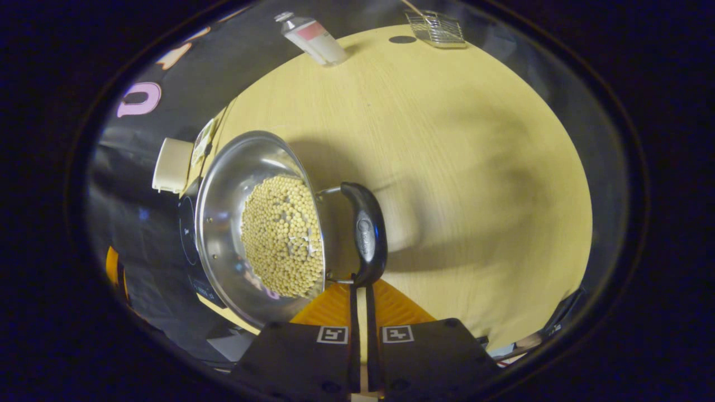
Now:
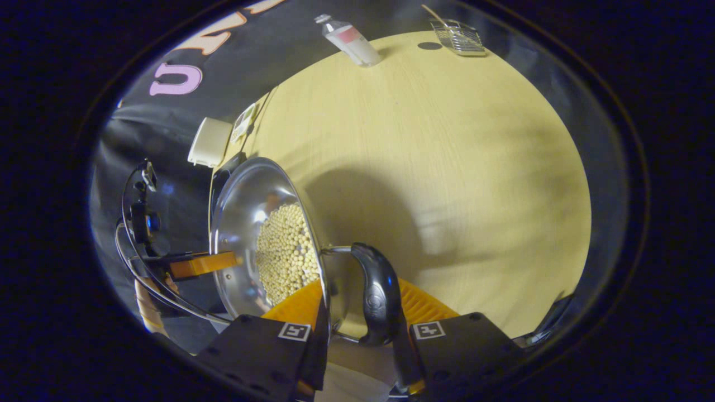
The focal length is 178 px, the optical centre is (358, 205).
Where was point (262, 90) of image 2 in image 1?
[221, 103]
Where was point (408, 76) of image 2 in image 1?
[381, 73]
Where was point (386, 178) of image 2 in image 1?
hidden
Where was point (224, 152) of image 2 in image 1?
[186, 175]
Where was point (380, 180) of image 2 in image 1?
hidden
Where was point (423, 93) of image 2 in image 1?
[401, 93]
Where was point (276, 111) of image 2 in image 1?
[234, 126]
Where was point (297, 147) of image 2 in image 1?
hidden
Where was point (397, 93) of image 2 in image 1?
[369, 94]
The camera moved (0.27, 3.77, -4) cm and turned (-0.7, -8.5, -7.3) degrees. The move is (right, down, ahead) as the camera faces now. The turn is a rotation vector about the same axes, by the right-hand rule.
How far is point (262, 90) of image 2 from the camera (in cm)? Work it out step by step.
Match in image 1: (221, 103)
Lens distortion: too large to triangulate
Depth: about 46.3 cm
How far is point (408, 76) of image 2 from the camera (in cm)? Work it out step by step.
Match in image 1: (381, 73)
Lens distortion: too large to triangulate
Depth: about 22.1 cm
